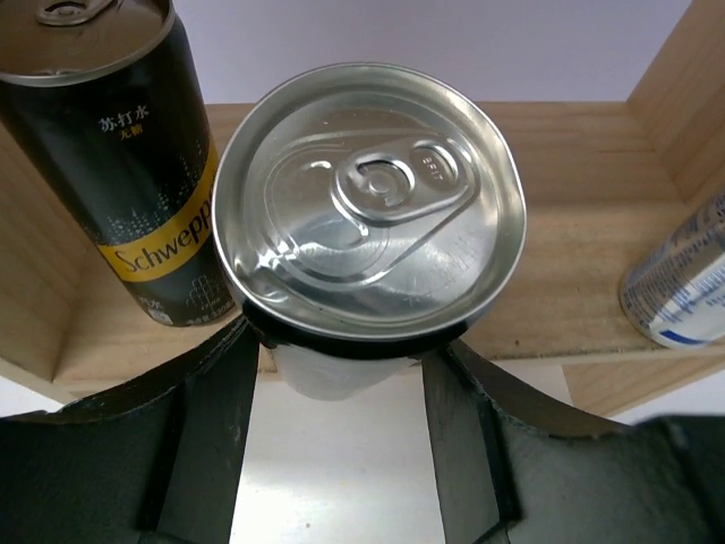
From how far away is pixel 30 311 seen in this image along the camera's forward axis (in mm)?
196

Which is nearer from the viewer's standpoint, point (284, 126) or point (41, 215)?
point (284, 126)

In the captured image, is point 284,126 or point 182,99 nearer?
point 284,126

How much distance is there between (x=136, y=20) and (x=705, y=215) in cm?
22.7

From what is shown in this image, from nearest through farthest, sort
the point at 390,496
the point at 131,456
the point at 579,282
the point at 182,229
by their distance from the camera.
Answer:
the point at 131,456
the point at 182,229
the point at 579,282
the point at 390,496

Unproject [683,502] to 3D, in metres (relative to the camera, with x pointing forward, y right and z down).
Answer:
(0.035, 0.026, 0.018)

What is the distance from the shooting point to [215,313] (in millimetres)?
220

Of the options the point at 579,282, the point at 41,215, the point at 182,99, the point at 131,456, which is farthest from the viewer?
the point at 579,282

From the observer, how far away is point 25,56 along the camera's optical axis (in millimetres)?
106

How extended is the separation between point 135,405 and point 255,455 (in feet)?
1.168

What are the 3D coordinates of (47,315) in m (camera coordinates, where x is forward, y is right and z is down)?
(0.208, -0.149, 0.019)

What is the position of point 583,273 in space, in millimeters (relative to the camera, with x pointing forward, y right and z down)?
(256, 129, -1)

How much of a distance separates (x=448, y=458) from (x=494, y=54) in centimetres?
47.3

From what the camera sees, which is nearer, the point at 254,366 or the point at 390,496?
the point at 254,366

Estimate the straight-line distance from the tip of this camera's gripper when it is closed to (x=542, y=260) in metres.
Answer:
0.159

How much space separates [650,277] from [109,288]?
28.3cm

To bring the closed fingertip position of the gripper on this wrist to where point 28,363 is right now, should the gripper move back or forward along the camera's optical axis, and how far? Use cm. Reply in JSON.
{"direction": "forward", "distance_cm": 4.6}

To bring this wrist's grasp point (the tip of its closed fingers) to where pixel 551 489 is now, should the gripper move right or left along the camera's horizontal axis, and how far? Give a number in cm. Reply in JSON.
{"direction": "right", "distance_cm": 3.0}

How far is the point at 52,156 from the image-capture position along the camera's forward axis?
122 mm

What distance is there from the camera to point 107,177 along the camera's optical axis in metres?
0.130

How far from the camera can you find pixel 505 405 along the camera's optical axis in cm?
7.7

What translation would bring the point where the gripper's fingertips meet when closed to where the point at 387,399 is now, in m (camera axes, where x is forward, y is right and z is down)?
(0.277, 0.032, 0.102)

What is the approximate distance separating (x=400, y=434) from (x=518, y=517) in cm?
36.2

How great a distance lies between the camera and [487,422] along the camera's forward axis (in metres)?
0.076

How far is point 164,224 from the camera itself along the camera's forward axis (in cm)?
15.5

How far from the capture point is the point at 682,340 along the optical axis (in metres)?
0.223

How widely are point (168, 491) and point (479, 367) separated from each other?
2.60 inches
